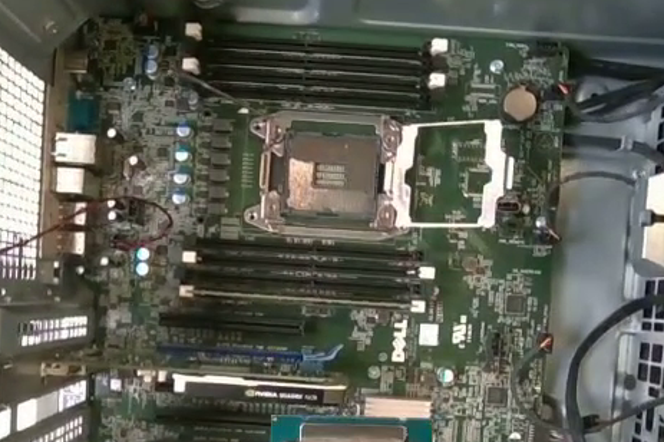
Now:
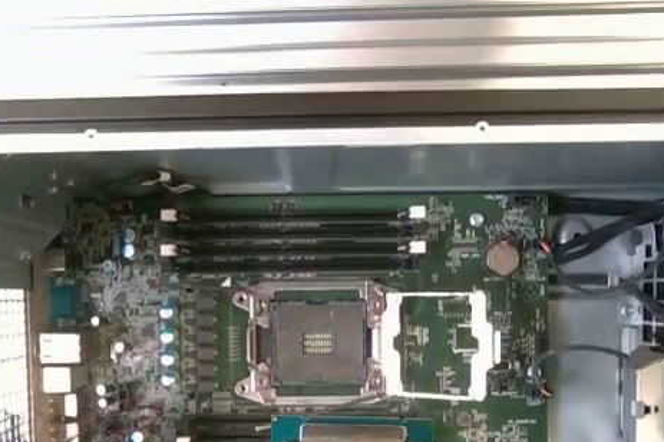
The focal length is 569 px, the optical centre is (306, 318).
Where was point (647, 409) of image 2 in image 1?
[655, 218]
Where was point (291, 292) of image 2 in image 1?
[308, 122]
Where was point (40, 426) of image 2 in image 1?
[49, 227]
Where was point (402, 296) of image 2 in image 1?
[418, 127]
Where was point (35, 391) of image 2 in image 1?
[47, 187]
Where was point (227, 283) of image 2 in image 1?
[245, 110]
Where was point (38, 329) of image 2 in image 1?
[54, 128]
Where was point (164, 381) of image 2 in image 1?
[175, 199]
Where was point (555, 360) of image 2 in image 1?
[564, 216]
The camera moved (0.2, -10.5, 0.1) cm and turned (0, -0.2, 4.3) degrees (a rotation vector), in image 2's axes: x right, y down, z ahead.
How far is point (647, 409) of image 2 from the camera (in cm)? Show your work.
Match in image 1: (655, 218)
Lens distortion: small
Corrected for the turn = (655, 218) rotated by (0, 0.2, -4.3) degrees = (649, 192)
Disparity in y = 192 - 409 = -217 px
Pixels from centre = 192 - 318 = -126 px
Depth = (focal length * move down - pixels from centre * move ahead) / disparity = (569 * (-10.5) - (-126) * 0.1) / (-217) = (-5974.5 - (-12.6)) / (-217) = -5961.9 / (-217) = 27.5 cm
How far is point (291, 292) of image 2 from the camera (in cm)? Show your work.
Match in image 1: (308, 122)
Lens distortion: small
Corrected for the turn = (308, 122) rotated by (0, 0.2, -4.3) degrees = (295, 122)
Disparity in y = 122 - 292 = -170 px
Pixels from centre = 122 - 318 = -196 px
Depth = (focal length * move down - pixels from centre * move ahead) / disparity = (569 * (-10.5) - (-196) * 0.1) / (-170) = (-5974.5 - (-19.6)) / (-170) = -5954.9 / (-170) = 35.0 cm
